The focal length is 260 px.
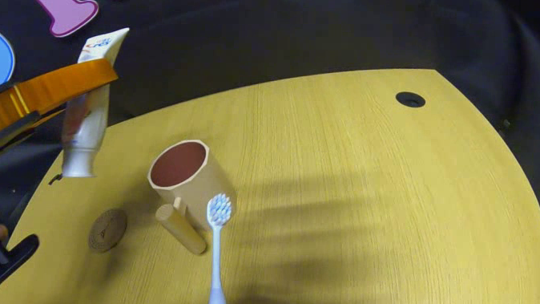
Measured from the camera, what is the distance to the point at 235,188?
1.164ft

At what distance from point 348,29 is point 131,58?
0.423m

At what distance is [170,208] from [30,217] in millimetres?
611

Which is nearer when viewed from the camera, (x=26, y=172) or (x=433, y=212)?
(x=433, y=212)

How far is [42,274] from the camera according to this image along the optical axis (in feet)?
0.995

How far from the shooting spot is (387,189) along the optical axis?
294 mm

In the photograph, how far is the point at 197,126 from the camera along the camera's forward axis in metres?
0.509

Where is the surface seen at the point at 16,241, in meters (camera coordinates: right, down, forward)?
(-0.691, 0.238, 0.406)

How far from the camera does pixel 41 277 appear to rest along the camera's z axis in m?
0.299

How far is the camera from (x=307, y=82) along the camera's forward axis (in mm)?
536

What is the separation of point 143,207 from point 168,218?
0.646 ft

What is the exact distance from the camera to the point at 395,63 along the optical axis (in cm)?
48.6

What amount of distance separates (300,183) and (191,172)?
14.2 cm

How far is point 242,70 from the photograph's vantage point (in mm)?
519

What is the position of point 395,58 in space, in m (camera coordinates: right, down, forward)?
(0.275, -0.236, 0.473)

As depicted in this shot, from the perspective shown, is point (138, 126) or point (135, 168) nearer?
point (135, 168)

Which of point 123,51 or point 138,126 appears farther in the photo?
point 138,126

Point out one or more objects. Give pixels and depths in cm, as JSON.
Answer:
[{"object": "light wood-grain desktop", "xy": [381, 230], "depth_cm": 25.5}]
